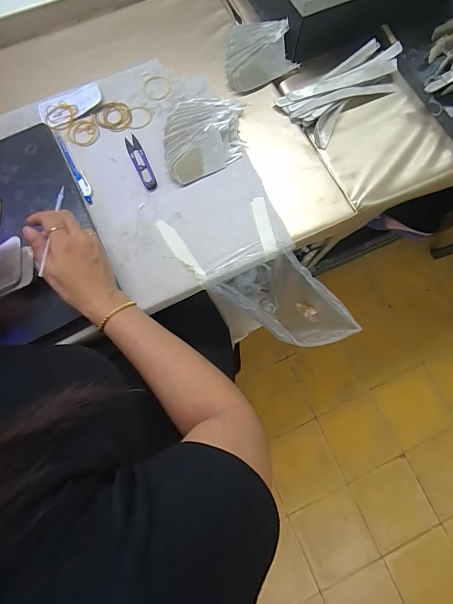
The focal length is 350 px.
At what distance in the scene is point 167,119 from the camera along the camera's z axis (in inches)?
19.69

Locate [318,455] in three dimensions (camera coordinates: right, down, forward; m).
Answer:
(0.282, 0.454, 1.141)

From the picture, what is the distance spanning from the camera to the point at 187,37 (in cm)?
53.2

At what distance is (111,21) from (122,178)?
12.01 inches

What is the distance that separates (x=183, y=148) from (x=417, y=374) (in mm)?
1045

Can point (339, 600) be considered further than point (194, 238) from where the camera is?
Yes

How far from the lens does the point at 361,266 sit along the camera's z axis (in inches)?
46.93

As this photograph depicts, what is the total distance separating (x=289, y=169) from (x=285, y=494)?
0.98 m

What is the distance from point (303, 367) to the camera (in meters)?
1.17

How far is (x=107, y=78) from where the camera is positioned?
53.0cm

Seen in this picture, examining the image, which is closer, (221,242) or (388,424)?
(221,242)

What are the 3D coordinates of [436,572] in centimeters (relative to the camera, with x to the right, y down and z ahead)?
(58.6, 73.1, 107.7)

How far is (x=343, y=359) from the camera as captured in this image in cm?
116.7

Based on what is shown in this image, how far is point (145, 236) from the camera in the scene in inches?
19.14

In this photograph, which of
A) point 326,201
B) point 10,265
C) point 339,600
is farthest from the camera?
point 339,600

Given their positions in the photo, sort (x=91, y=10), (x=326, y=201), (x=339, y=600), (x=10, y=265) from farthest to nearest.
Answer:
(x=339, y=600)
(x=91, y=10)
(x=326, y=201)
(x=10, y=265)

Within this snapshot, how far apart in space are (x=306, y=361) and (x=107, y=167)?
35.13 inches

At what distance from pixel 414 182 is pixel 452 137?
0.10 m

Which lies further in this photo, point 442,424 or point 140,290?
point 442,424

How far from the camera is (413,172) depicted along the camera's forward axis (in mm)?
491

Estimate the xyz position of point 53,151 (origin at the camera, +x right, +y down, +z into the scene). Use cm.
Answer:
(-25.9, -22.9, 49.4)

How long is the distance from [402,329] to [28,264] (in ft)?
3.66

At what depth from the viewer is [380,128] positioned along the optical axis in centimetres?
50.8
